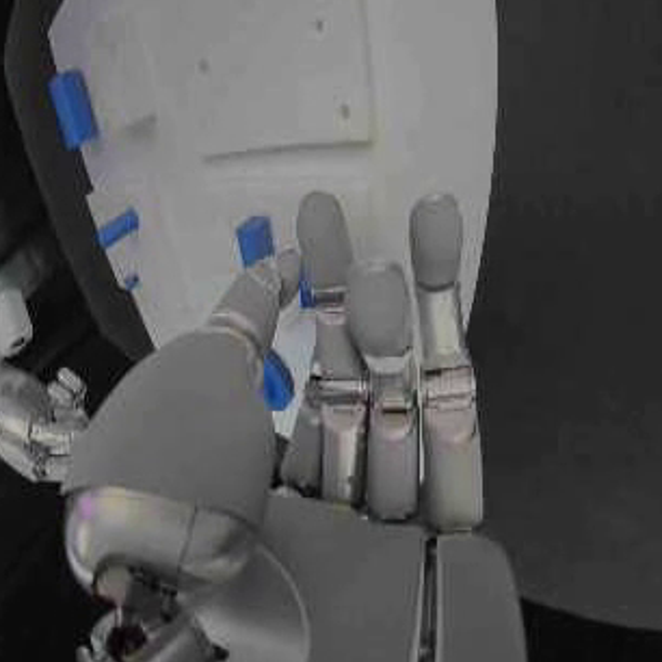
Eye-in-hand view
| range the raised square plate @ (265, 1) to the spot at (195, 195) | 12 centimetres. |
| the spot at (297, 349) z distance from camera | 22 centimetres. |
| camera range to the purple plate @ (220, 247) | No purple plate in this image. |
